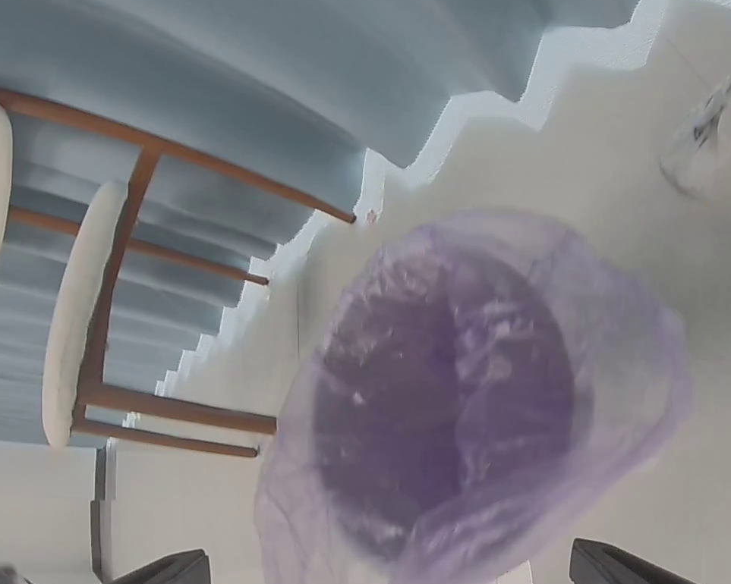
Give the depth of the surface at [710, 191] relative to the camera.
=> The depth of the surface at [710, 191] is 31.8 centimeters.
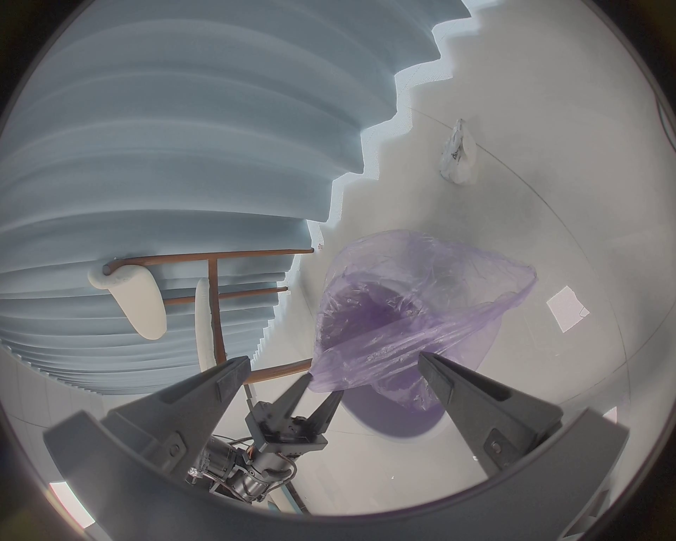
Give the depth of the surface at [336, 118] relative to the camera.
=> The depth of the surface at [336, 118] is 40.1 centimeters.
